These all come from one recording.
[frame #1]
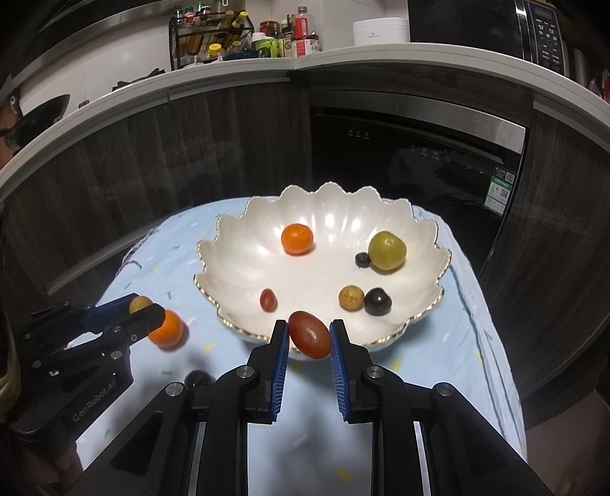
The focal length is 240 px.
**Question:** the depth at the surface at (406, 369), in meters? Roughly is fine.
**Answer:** roughly 0.19m

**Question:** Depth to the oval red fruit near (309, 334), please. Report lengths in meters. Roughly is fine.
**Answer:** roughly 0.10m

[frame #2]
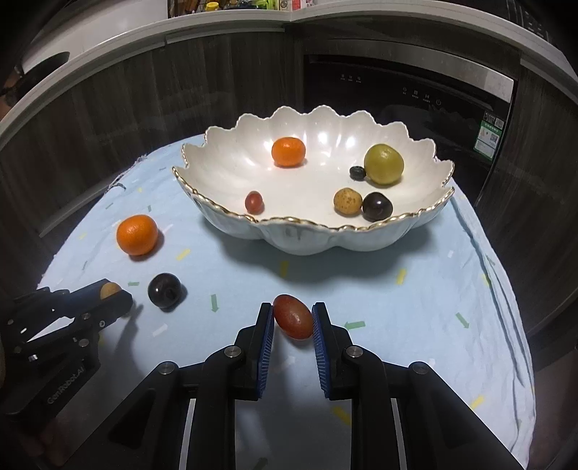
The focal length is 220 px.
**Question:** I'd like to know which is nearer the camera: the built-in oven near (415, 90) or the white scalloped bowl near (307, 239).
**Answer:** the white scalloped bowl

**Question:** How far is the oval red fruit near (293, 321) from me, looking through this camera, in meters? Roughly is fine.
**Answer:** roughly 0.11m

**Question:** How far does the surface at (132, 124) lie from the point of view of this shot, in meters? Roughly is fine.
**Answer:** roughly 0.41m

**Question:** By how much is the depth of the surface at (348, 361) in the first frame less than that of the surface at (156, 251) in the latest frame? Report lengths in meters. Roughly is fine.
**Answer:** 0.12m

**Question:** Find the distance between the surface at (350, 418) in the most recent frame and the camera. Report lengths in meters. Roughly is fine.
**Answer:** roughly 0.10m

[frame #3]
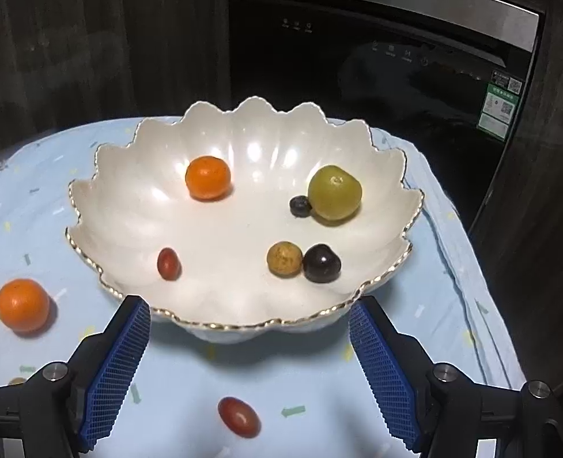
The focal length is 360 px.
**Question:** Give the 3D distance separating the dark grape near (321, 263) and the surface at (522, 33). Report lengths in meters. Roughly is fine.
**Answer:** roughly 0.36m

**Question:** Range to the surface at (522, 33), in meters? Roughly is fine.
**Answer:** roughly 0.30m

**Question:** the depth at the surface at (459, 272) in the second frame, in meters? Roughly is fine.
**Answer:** roughly 0.16m

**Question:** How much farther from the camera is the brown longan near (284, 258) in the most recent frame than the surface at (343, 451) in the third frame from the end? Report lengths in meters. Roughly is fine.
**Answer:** 0.13m

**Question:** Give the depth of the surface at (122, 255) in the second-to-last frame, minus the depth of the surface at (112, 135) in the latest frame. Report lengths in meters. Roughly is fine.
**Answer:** -0.25m

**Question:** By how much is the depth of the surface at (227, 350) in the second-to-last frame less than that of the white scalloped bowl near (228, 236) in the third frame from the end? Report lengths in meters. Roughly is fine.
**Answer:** 0.23m

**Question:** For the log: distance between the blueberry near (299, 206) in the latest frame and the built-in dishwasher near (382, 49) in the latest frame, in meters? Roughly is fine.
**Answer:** roughly 0.30m

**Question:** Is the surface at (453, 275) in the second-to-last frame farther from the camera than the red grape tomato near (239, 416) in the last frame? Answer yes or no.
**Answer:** no

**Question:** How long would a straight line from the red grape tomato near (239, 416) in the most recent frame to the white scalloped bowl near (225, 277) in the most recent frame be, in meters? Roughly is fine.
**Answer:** roughly 0.12m

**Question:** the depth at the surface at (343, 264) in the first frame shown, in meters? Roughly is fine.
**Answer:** roughly 0.31m

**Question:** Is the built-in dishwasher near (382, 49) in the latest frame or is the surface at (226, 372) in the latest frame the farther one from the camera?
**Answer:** the built-in dishwasher near (382, 49) in the latest frame

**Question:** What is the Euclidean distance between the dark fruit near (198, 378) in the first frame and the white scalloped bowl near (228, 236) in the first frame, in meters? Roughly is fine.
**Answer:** roughly 0.19m

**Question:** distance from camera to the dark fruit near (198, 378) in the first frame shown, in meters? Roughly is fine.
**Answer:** roughly 0.18m

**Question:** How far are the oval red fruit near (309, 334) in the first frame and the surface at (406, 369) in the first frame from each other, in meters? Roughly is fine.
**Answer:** roughly 0.15m

